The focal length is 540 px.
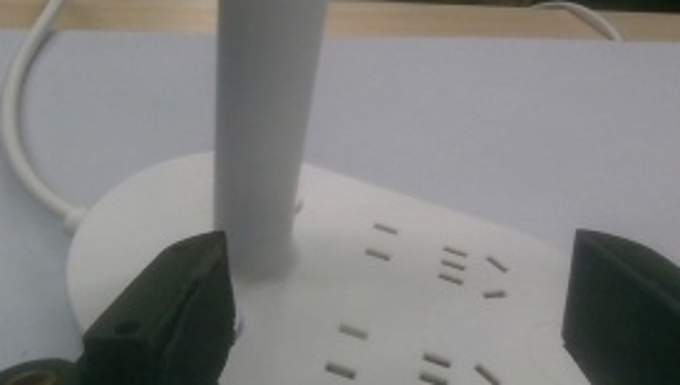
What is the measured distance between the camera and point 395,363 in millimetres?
142

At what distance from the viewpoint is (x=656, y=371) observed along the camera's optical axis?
7.5cm

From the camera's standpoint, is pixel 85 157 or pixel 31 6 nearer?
pixel 85 157

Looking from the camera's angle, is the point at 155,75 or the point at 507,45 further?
the point at 507,45

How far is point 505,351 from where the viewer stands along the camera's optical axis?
0.15 m

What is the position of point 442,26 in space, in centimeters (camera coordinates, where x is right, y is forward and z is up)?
(8.2, 43.7, 13.1)

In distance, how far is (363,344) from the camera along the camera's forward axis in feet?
0.48

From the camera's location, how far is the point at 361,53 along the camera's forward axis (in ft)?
1.10

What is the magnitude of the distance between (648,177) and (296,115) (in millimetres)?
241

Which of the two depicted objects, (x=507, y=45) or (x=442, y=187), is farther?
(x=507, y=45)

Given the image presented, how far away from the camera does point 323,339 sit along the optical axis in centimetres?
14.4

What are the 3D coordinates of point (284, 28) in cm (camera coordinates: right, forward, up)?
(-1.1, 11.1, 3.3)

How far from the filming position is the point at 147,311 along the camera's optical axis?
0.237ft

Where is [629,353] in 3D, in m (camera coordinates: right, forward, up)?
(0.045, 0.082, -0.025)

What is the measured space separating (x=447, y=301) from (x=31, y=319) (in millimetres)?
133

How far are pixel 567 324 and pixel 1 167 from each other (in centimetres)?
21.6

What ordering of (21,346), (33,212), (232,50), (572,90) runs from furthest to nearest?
1. (572,90)
2. (33,212)
3. (21,346)
4. (232,50)

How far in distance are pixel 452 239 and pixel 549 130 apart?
15.7 cm

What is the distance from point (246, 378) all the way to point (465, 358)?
0.197 ft

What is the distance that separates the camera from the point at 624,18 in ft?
1.70

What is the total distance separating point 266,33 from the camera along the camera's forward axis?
111 millimetres

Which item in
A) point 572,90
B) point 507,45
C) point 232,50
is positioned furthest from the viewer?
point 507,45
